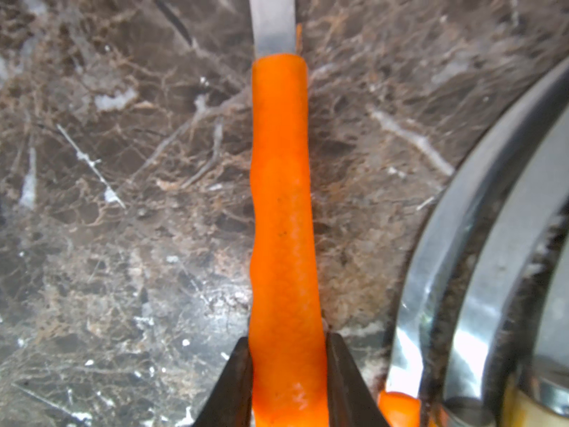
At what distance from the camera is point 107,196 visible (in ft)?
0.304

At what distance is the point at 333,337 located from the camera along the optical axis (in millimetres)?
90

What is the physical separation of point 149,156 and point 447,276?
0.371ft

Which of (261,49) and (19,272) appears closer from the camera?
(261,49)

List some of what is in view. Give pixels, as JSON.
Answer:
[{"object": "lone orange-handled sickle", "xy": [283, 203]}]

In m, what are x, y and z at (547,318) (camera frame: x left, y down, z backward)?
(-0.088, 0.033, -0.077)

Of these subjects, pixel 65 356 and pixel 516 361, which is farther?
pixel 65 356

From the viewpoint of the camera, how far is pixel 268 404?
7.9 centimetres

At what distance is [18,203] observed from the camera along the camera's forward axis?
9.8cm

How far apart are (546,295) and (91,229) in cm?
16.6

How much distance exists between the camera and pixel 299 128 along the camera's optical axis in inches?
2.74

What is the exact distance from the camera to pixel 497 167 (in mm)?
73

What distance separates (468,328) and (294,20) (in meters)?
0.107

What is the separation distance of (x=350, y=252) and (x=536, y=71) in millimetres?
74

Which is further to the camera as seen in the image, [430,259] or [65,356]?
[65,356]

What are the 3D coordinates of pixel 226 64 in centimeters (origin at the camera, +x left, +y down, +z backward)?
(1.8, -4.4, -7.7)

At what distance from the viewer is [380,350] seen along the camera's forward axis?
0.095m

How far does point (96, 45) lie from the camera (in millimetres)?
80
